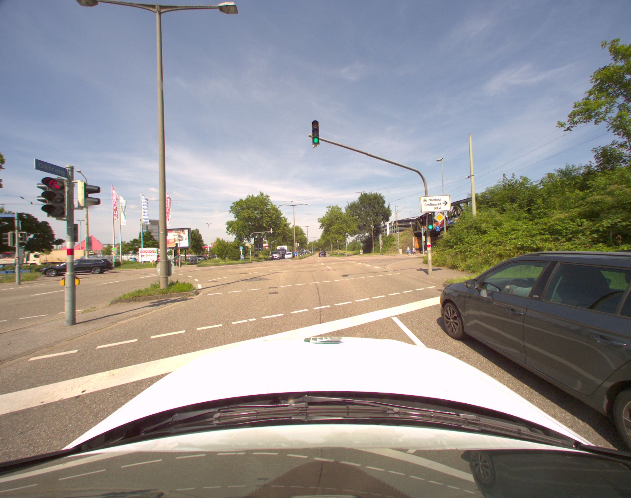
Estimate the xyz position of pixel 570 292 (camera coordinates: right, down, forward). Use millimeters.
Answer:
(2466, 439, 2322)

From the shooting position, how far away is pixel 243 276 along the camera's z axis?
13950 mm

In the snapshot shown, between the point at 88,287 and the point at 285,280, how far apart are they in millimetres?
9926

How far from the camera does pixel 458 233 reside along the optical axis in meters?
16.1

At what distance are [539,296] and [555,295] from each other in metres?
0.16

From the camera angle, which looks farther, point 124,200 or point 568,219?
point 124,200

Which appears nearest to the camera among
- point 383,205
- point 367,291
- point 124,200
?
point 367,291

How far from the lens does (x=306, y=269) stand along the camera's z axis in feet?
60.3

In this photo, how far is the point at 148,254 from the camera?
3661 centimetres

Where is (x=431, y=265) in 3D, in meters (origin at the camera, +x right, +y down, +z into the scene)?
(7.64, 1.21, 16.22)

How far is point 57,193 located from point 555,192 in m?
21.9

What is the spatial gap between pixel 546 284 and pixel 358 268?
15771 mm

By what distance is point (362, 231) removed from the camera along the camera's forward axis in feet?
217

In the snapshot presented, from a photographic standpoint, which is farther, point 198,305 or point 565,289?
point 198,305

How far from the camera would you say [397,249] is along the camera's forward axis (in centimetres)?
5686

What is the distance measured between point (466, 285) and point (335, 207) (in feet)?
192

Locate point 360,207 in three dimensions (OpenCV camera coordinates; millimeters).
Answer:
(11327, -10944, 65774)

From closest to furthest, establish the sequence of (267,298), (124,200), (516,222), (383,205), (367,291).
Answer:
(267,298)
(367,291)
(516,222)
(124,200)
(383,205)

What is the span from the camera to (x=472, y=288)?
337 cm

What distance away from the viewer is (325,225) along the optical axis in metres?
58.6

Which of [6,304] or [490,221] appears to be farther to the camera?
[490,221]

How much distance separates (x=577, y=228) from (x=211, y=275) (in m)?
18.4

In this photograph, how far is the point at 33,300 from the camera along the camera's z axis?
8.78m
